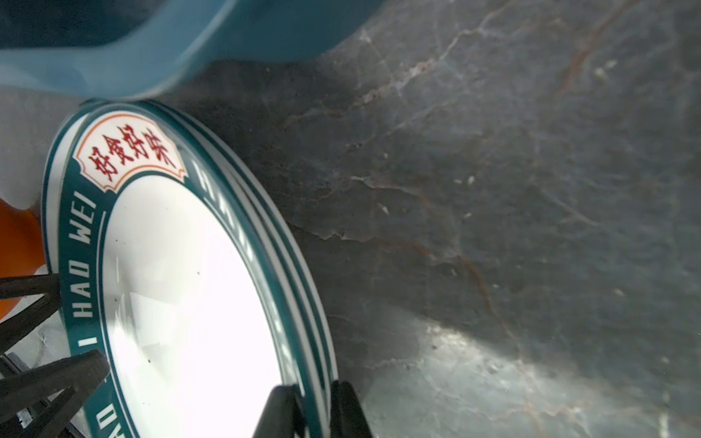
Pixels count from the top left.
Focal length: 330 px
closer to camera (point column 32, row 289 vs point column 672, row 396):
Point column 672, row 396
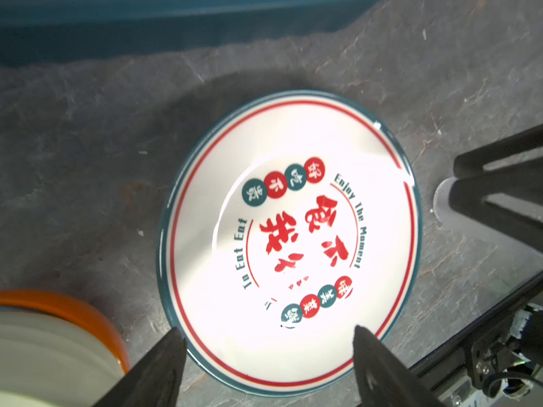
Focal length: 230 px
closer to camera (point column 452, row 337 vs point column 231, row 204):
Point column 231, row 204
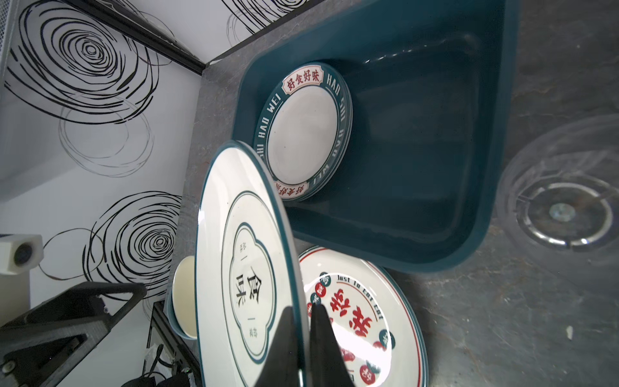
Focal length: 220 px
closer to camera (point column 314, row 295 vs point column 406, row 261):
Point column 406, row 261
